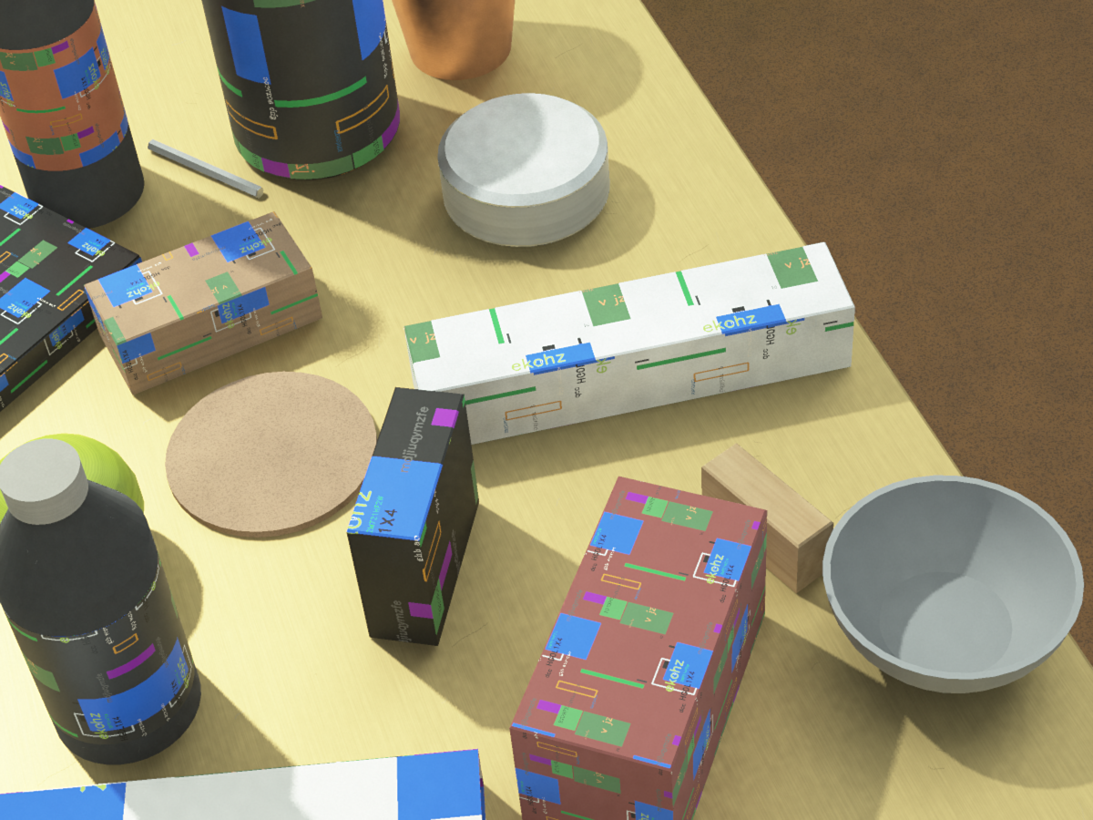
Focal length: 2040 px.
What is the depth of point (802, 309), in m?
0.918
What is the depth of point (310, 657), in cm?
85.6
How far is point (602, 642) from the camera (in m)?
0.766
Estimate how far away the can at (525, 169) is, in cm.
100.2
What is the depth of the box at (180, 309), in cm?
95.0
